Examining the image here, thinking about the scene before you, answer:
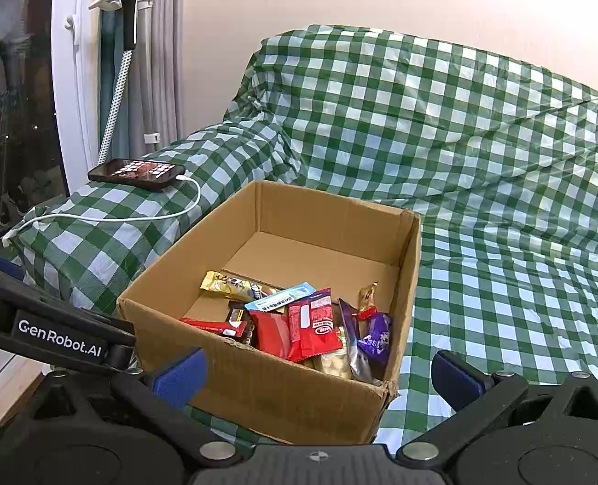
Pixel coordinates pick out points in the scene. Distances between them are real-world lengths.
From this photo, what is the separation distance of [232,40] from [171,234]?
824mm

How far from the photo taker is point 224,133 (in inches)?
28.72

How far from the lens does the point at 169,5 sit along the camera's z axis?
0.881 metres

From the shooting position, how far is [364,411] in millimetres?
258

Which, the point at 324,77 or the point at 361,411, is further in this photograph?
the point at 324,77

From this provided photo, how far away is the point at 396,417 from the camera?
348mm

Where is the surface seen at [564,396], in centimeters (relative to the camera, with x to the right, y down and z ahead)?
(6.8, 3.8, 6.2)

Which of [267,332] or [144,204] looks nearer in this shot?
[267,332]

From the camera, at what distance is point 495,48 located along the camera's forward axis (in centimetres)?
70.9

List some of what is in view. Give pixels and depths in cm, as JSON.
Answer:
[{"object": "red packet", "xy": [316, 323], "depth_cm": 39.4}, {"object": "sofa seat", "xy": [531, 293], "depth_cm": 54.8}]

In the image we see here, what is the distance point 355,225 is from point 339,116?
1.189 ft

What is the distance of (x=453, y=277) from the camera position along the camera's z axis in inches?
23.18

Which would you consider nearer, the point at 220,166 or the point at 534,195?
the point at 220,166

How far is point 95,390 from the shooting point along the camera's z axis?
0.256ft

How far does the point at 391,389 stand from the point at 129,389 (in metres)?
0.222

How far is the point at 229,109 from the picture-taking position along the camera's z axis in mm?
962

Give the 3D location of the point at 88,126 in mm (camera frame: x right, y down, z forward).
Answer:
(-736, -419, 993)

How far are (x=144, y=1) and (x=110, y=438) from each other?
99.6cm
